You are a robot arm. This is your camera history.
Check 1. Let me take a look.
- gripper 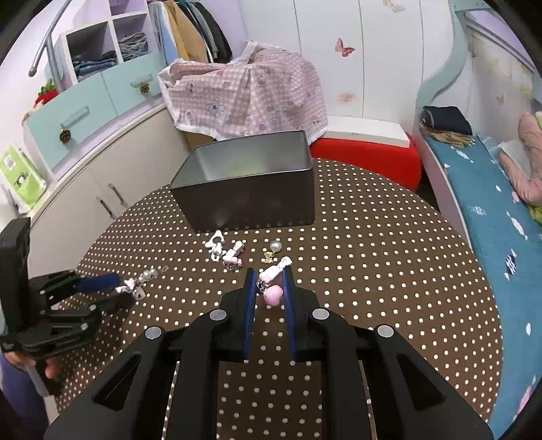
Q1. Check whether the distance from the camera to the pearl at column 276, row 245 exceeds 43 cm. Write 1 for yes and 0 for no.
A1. 0

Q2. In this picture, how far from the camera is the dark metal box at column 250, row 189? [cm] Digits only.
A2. 19.0

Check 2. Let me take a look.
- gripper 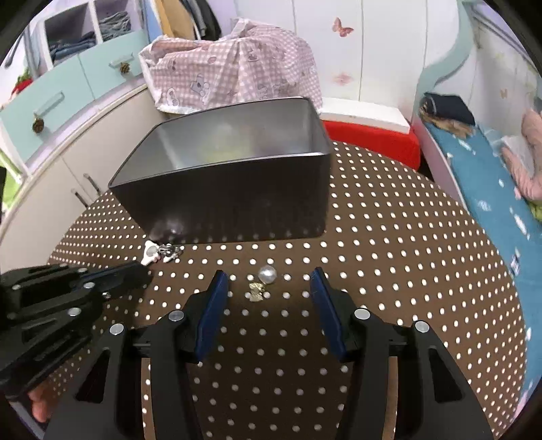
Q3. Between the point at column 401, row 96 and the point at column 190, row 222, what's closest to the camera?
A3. point at column 190, row 222

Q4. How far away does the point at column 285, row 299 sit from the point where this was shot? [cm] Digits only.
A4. 12.2

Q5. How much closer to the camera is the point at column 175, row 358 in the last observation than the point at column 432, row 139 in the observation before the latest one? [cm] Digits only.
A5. 80.0

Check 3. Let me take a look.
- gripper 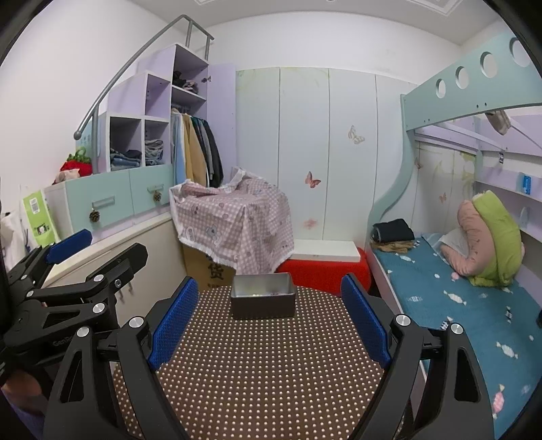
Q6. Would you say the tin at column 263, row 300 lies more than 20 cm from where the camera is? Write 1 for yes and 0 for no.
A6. 1

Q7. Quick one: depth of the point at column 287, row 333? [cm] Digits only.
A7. 40.7

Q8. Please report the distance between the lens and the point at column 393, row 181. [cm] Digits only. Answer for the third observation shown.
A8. 147.8

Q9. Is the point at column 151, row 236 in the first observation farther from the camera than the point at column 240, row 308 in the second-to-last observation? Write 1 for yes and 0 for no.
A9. 1

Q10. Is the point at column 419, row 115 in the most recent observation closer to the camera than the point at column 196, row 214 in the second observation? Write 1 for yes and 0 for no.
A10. 0

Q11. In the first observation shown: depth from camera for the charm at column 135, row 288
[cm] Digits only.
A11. 19.4

